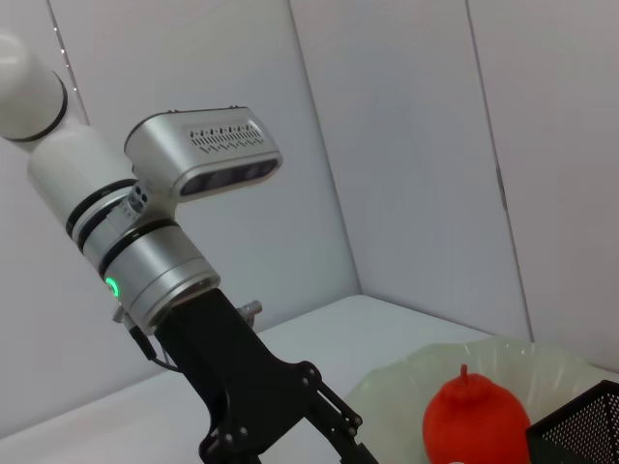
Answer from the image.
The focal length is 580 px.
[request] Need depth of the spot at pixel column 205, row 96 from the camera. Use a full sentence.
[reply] From the lens, the spot at pixel column 205, row 96 is about 87.1 cm away.
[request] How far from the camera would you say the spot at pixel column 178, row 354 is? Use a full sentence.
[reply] The depth at the spot at pixel column 178, row 354 is 35.0 cm.
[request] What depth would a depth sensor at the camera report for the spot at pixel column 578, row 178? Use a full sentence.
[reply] Judging by eye, the spot at pixel column 578, row 178 is 53.2 cm from the camera.
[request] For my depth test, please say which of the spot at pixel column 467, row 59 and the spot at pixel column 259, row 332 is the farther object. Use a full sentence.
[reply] Between the spot at pixel column 259, row 332 and the spot at pixel column 467, row 59, the one that lies farther from the camera is the spot at pixel column 259, row 332.
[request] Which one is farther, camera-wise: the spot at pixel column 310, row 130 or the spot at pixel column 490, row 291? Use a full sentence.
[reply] Of the spot at pixel column 310, row 130 and the spot at pixel column 490, row 291, the one with the larger depth is the spot at pixel column 310, row 130.
